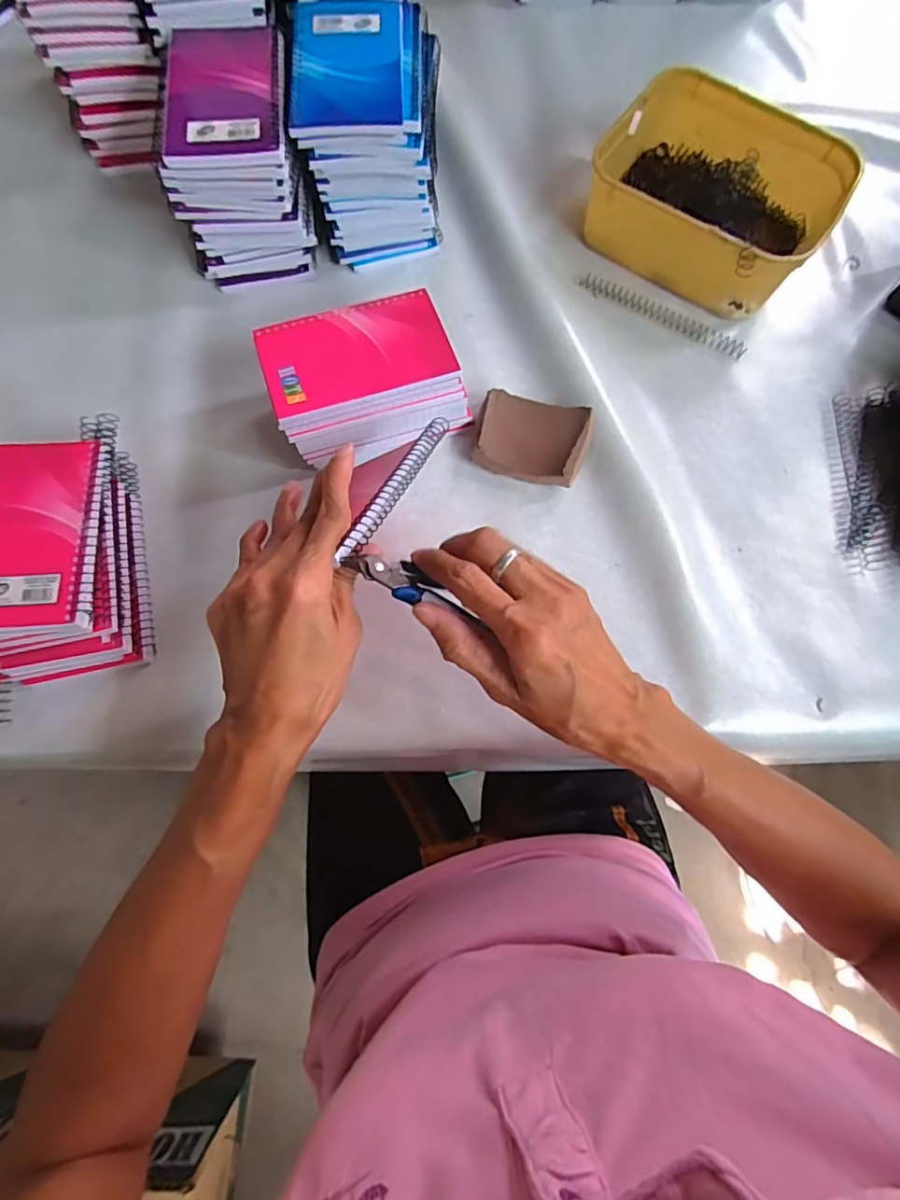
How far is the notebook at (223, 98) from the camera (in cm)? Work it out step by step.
Opposite edges: (223, 30), (223, 167)
Physical size ≈ 10.1 cm
Apparent size = 167 − 30 = 137 px
Focal length ≈ 540 px
Depth = focal length × physical size ÷ apparent size = 540 × 10.1 ÷ 137 = 39.8 cm
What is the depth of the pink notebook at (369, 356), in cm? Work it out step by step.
Opposite edges: (263, 378), (443, 326)
Physical size ≈ 13.2 cm
Apparent size = √((443 − 263)² + (378 − 326)²) = 187 px
Depth = focal length × physical size ÷ apparent size = 540 × 13.2 ÷ 187 = 38.1 cm
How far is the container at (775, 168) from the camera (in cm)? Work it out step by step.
Opposite edges: (602, 138), (821, 247)
Physical size ≈ 21.4 cm
Apparent size = √((821 − 602)² + (247 − 138)²) = 245 px
Depth = focal length × physical size ÷ apparent size = 540 × 21.4 ÷ 245 = 47.2 cm
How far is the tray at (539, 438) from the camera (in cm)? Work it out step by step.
Opposite edges: (476, 426), (587, 449)
Physical size ≈ 8.9 cm
Apparent size = √((587 − 476)² + (449 − 426)²) = 113 px
Depth = focal length × physical size ÷ apparent size = 540 × 8.9 ÷ 113 = 42.5 cm
